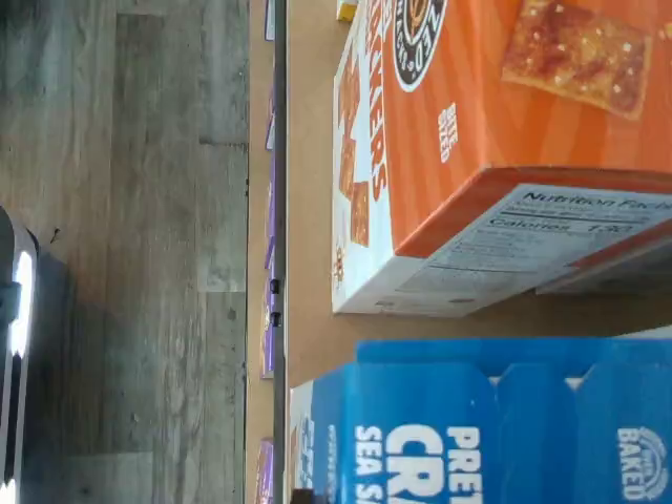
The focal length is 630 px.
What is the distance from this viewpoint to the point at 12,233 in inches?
27.31

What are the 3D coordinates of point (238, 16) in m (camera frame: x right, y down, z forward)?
(-0.195, -0.454, 1.172)

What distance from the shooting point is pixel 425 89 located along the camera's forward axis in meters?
0.179

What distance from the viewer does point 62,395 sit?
0.968 metres

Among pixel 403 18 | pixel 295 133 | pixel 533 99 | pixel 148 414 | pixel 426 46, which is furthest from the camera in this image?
pixel 148 414

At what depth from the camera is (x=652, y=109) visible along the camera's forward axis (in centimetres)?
14.4

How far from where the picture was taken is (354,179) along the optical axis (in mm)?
279

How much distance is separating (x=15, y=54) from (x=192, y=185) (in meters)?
0.374

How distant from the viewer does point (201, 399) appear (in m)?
1.001

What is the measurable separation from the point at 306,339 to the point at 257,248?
0.688 meters

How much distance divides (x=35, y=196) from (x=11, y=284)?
1.381ft

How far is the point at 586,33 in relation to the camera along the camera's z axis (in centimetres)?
14.6

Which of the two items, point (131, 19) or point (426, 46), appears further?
point (131, 19)

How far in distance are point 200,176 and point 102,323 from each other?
290mm

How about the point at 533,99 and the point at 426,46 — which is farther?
the point at 426,46

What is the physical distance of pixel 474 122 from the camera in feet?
0.473

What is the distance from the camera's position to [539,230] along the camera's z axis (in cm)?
18.1

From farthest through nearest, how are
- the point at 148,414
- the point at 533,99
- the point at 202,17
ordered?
the point at 202,17 → the point at 148,414 → the point at 533,99

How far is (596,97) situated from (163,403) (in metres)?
0.948

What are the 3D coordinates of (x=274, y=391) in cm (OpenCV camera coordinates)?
(-4.2, 7.5, 37.4)

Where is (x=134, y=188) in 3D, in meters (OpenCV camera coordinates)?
(-0.351, -0.125, 1.062)

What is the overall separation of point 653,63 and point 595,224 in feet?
0.146

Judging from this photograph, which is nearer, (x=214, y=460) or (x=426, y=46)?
(x=426, y=46)
